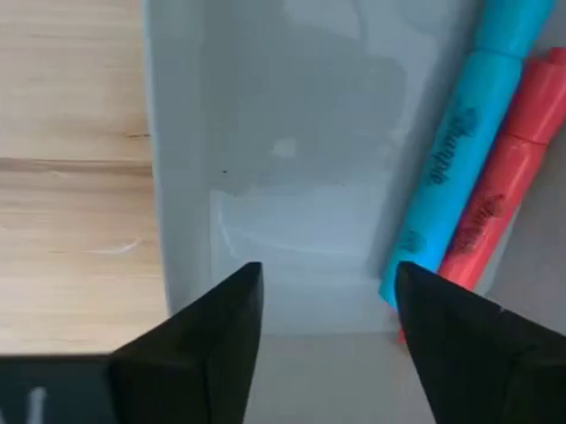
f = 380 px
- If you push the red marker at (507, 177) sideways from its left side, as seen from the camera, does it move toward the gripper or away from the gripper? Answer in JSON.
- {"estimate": "away from the gripper"}
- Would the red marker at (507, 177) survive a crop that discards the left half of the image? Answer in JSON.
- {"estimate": "yes"}
